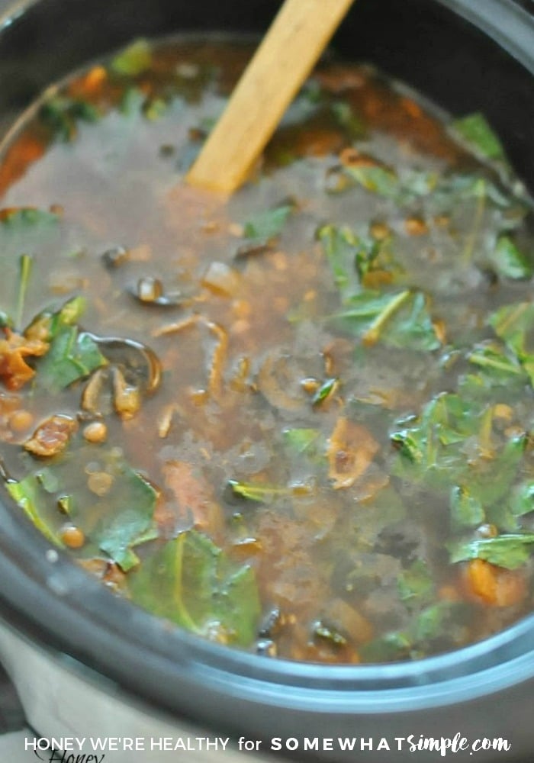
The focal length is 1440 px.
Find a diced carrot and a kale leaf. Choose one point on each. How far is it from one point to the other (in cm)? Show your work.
Diced carrot: at (494, 584), depth ≈ 50.6 cm
Kale leaf: at (198, 589), depth ≈ 48.7 cm
Offset across the image ≈ 10.3 cm
Depth offset = 50.6 − 48.7 = 1.9 cm
Distance = √(offset across the image² + depth offset²) = √(10.3² + 1.9²) = 10.5 cm
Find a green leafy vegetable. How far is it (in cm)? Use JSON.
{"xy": [89, 507], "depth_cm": 50.6}
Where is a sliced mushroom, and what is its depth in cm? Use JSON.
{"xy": [121, 378], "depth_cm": 53.3}
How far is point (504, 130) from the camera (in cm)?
61.2
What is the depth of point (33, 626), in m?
0.42
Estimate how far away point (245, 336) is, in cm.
55.4
